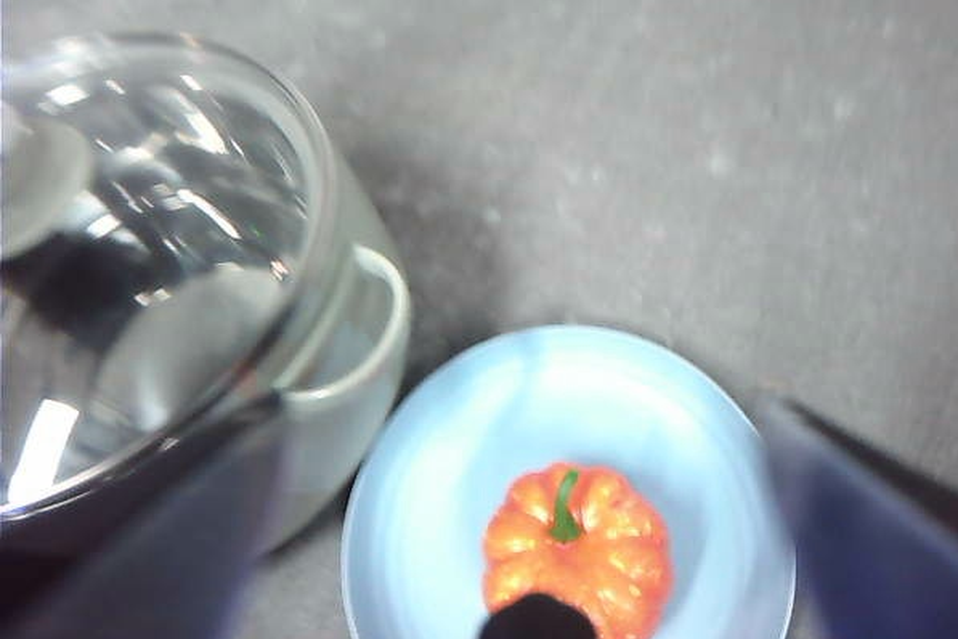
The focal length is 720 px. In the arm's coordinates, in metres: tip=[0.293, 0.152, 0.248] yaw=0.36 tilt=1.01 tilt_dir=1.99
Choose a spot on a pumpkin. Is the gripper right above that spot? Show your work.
Pumpkin: at (576, 549)
Going straight down, the gripper lands at: (563, 614)
Offset right in the image: about 0.006 m
Offset up in the image: about 0.022 m
Image right, in the arm's axes = (cos(yaw), sin(yaw)) = (cos(0.36), sin(0.36)) = (0.936, 0.352)
Image up, in the arm's axes = (-sin(yaw), cos(yaw)) = (-0.352, 0.936)
Move = offset right * image right + offset up * image up = 0.006 * (0.936, 0.352) + 0.022 * (-0.352, 0.936) = (-0.002, 0.023) m
New position = tip + move = (0.293, 0.152) + (-0.002, 0.023) = (0.291, 0.175) m
Length of the move = sqrt((-0.002)^2 + 0.023^2) = 0.023 m
Lined up (within 0.02 m)? 0.023 >= 0.02, so no
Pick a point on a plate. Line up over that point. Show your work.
Plate: at (467, 447)
Going straight down, the gripper lands at: (563, 614)
Offset right in the image: about -0.047 m
Offset up in the image: about 0.087 m
Image right, in the arm's axes = (cos(yaw), sin(yaw)) = (cos(0.36), sin(0.36)) = (0.936, 0.352)
Image up, in the arm's axes = (-sin(yaw), cos(yaw)) = (-0.352, 0.936)
Move = offset right * image right + offset up * image up = -0.047 * (0.936, 0.352) + 0.087 * (-0.352, 0.936) = (-0.075, 0.065) m
New position = tip + move = (0.293, 0.152) + (-0.075, 0.065) = (0.218, 0.217) m
Length of the move = sqrt((-0.075)^2 + 0.065^2) = 0.099 m
Lined up to begin with (within 0.02 m)? 0.099 >= 0.02, so no
